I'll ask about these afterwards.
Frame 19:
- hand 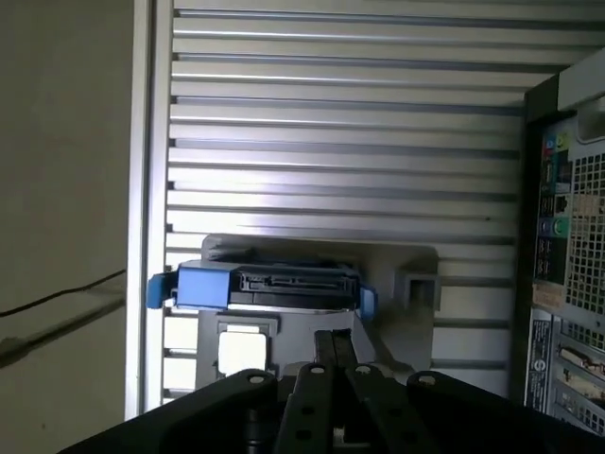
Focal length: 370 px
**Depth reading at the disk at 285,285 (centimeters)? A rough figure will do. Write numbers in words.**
nineteen centimetres

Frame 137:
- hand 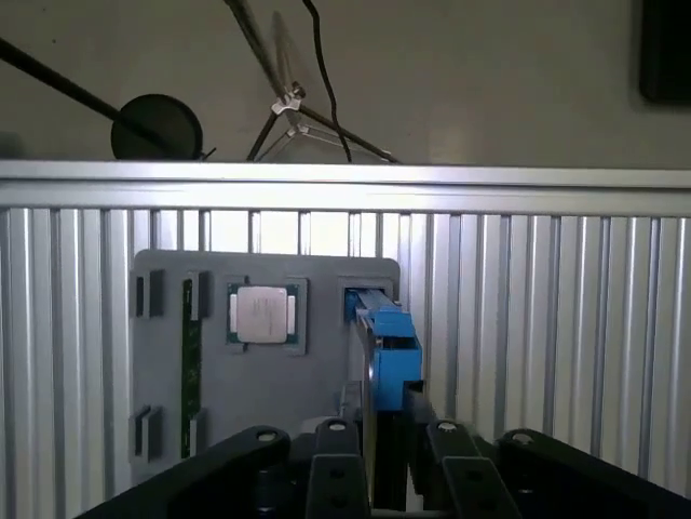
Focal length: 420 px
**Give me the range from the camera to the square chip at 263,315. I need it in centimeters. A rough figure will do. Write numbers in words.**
thirty-two centimetres

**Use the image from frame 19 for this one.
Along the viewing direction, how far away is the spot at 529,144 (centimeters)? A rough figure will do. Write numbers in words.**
thirty-two centimetres

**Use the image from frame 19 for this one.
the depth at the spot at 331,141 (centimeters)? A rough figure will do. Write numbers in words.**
thirty-four centimetres

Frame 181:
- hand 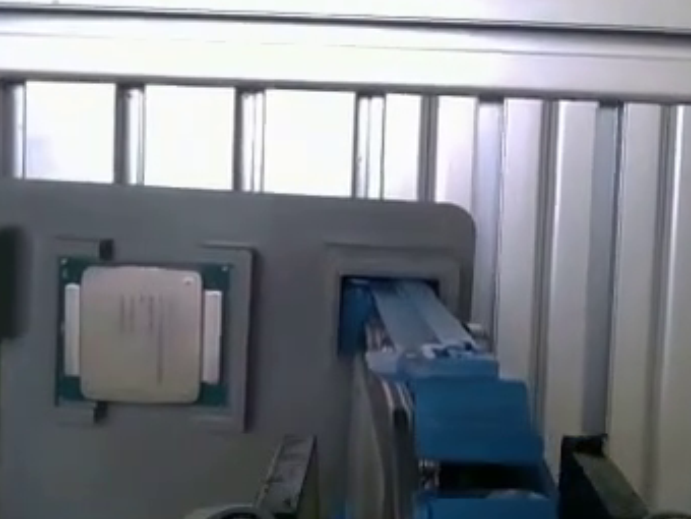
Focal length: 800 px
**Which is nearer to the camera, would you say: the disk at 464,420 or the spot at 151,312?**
the disk at 464,420

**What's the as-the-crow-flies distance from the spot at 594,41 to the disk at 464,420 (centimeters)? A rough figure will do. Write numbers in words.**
eighteen centimetres

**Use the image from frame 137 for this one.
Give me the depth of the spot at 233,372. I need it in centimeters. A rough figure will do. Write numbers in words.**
thirty-three centimetres

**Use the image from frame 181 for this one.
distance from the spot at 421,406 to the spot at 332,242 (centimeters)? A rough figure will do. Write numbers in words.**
fourteen centimetres

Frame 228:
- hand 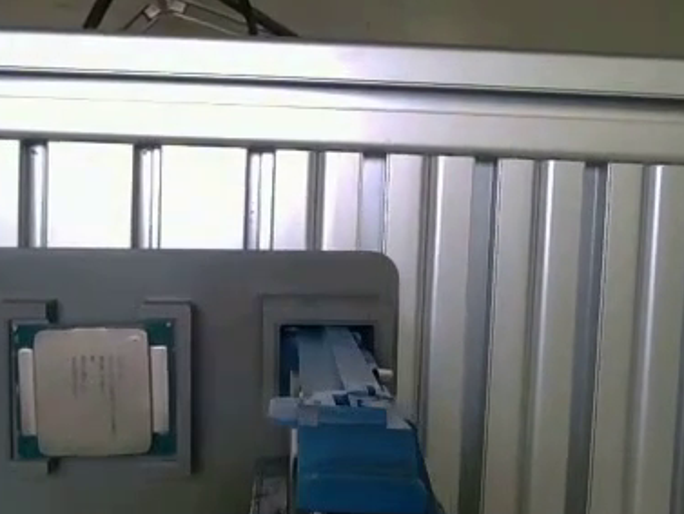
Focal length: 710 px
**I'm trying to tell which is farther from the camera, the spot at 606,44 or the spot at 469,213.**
the spot at 606,44

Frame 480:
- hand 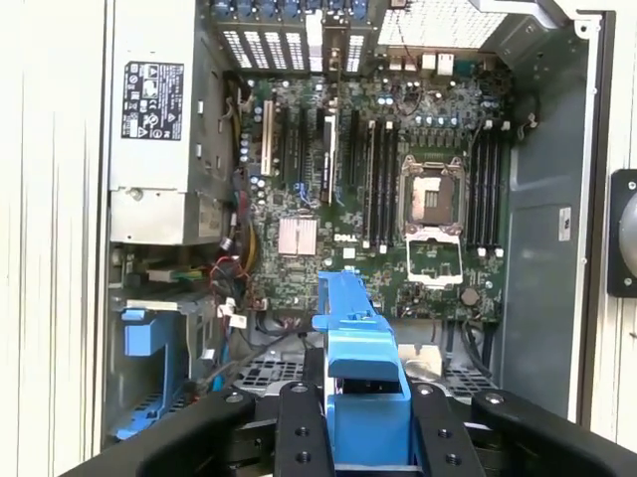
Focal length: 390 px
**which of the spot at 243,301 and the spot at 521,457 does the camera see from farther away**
the spot at 243,301

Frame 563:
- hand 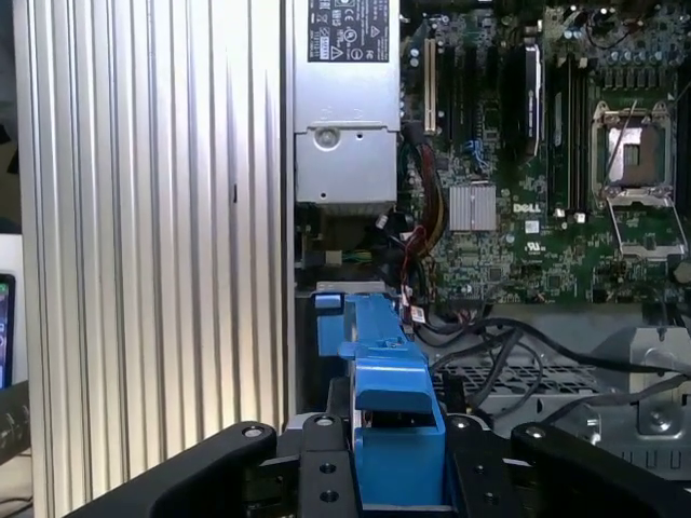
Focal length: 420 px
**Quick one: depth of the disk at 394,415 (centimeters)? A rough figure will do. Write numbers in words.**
eleven centimetres

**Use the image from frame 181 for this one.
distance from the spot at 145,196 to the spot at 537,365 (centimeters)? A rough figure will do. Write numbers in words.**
fourteen centimetres

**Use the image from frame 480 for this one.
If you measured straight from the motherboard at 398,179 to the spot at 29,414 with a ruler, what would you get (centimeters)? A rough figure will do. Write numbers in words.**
fifty-five centimetres

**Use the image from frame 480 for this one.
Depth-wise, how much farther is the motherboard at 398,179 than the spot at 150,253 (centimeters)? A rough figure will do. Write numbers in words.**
eight centimetres

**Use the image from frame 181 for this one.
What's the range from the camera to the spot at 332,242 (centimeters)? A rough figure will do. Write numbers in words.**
twenty-six centimetres

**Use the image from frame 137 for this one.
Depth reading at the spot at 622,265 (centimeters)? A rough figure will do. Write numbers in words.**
thirty-four centimetres

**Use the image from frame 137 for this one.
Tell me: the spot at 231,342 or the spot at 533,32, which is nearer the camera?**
the spot at 231,342

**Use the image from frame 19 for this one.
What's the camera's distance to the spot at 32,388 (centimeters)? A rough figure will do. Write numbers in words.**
one hundred eighteen centimetres

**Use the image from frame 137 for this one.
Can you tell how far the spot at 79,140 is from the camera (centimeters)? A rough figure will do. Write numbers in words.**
one hundred fifteen centimetres

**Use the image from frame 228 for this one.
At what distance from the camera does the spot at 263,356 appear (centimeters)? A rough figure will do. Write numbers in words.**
twenty-four centimetres

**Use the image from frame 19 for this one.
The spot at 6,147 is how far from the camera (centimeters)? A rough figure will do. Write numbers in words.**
one hundred eighteen centimetres

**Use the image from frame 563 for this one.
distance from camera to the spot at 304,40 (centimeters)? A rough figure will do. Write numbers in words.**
twenty-six centimetres

